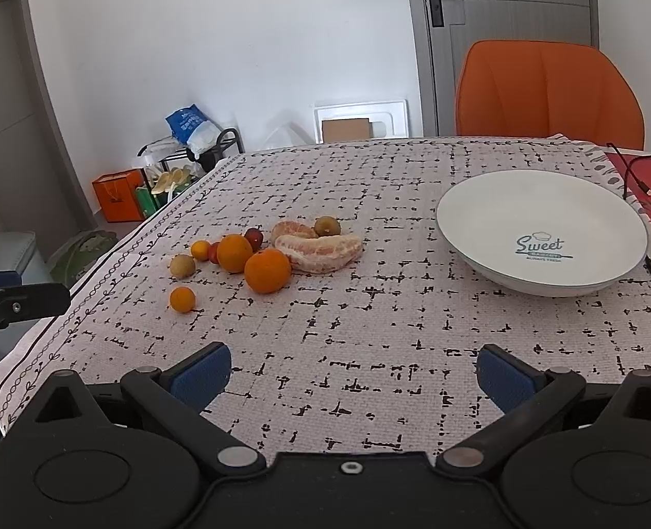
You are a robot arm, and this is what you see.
> Find the real distance, not the image one, between the spot at pixel (402, 516) and the spot at pixel (513, 425). (in meters)
~0.032 metres.
> how far between the spot at pixel (293, 48) and the spot at pixel (470, 406)
(in meters)
~1.889 metres.
> Tell me how far into the scene the spot at pixel (402, 516) sits, measured from the camera. (in meters)
~0.044 metres.
> Which sits in front relative to the camera, the spot at pixel (418, 81) or the spot at pixel (136, 135)?
The spot at pixel (418, 81).
> How far back from the lens is the spot at pixel (513, 425) (meters)?
~0.063 metres.
